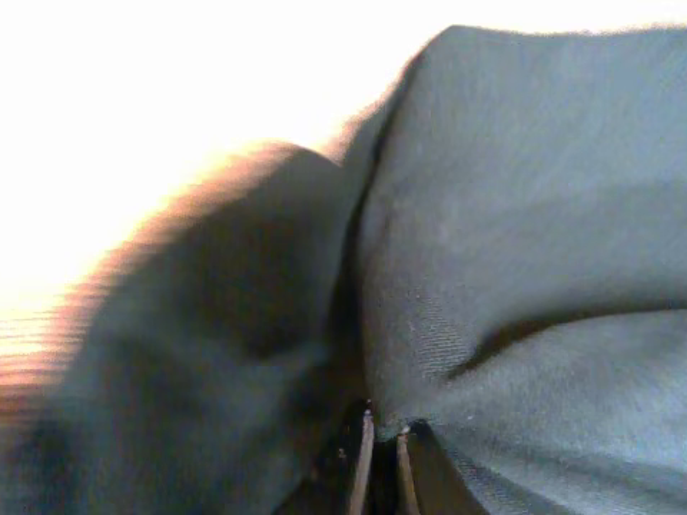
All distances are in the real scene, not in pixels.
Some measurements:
The point at [676, 87] lies at a distance from the point at [431, 342] of about 0.103 m.
The point at [558, 239] lies at a distance from the point at [16, 67] of about 0.163 m.
The point at [5, 475] lies at a distance from the point at [405, 448] of about 0.117 m.
The camera is separated from the point at [168, 239] by 0.132 m.
In this image, the depth of the point at [405, 448] is roughly 0.071 m.
The point at [558, 239] appears at a camera distance of 0.130 m.
The point at [431, 342] lies at roughly 0.124 m from the camera.
